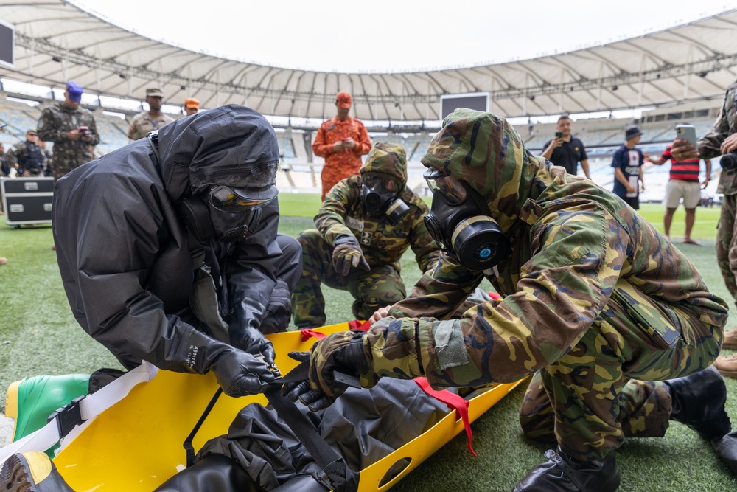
Prompt: Which of the black combat boot near [701, 403] and the camouflage glove near [326, 368] is at the greater distance from the camera?
Response: black combat boot

Prompt: For a two-finger grasp, how wide is the camouflage glove near [326, 368]? Answer in m. Leave out the unit.
Response: 0.112

Prompt: Give an estimate of the overall length of the black gas mask with canister near [463, 223]. Answer in m. Leave out the unit.
Response: 0.268

Prompt: Measure how far the camouflage glove near [326, 368] and the black gas mask with canister near [463, 223] are from each other. Answer in m. Leave out the unit.
Response: 0.439

